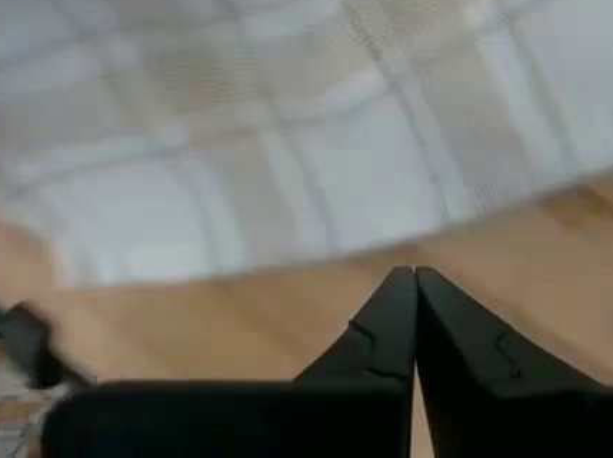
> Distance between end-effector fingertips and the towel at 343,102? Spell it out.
Three inches.
